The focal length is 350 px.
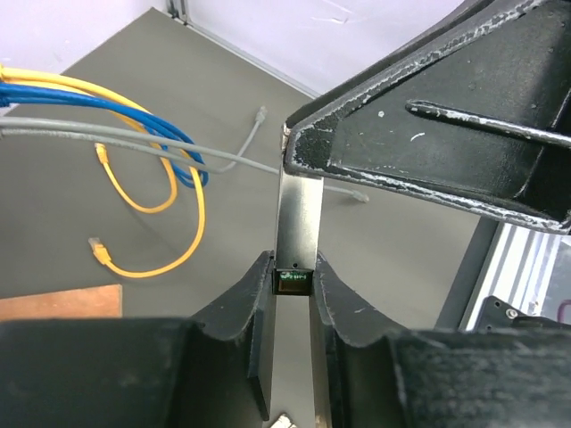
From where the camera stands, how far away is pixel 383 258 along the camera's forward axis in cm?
51.0

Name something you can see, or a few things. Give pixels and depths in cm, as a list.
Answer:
- short silver module (299,218): 10.8 cm

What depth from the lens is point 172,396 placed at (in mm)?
36

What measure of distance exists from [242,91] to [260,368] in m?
0.582

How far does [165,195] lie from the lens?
19.76 inches

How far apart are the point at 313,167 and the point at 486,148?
1.94 inches

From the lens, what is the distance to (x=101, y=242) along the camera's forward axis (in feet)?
1.506

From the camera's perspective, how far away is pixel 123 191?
19.49 inches

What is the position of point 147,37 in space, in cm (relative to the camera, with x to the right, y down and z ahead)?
(-25.9, -32.3, 62.8)

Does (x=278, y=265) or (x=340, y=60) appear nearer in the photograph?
(x=278, y=265)

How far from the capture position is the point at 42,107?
531 millimetres

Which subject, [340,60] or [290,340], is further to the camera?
[340,60]

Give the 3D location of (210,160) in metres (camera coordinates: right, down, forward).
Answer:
(-0.123, -0.084, 0.537)

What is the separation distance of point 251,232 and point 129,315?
0.188 m

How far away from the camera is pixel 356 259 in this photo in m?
0.503

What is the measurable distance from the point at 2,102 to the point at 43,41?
0.394m

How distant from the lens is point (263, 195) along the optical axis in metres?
0.523

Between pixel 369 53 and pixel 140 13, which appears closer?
pixel 369 53
